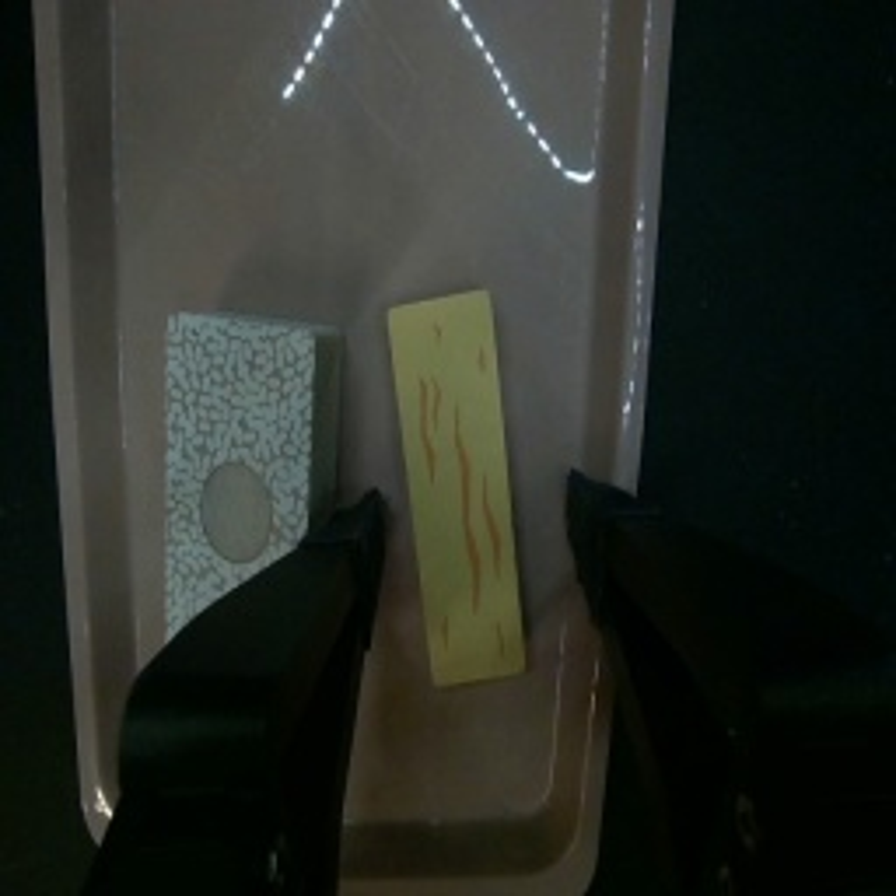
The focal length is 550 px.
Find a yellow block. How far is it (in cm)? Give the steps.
Location: (456, 474)
Opposite edges: (410, 495), (507, 484)
Apparent span = √((507 − 410)² + (495 − 484)²) = 98 px
Actual span ≈ 2.5 cm
Depth = focal length × actual span ÷ apparent span = 550 × 2.5 ÷ 98 = 14.0 cm
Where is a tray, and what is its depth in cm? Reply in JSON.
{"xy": [530, 211], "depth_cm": 14.0}
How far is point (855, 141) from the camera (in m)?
0.135
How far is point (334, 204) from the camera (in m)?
0.142
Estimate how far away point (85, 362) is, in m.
0.145
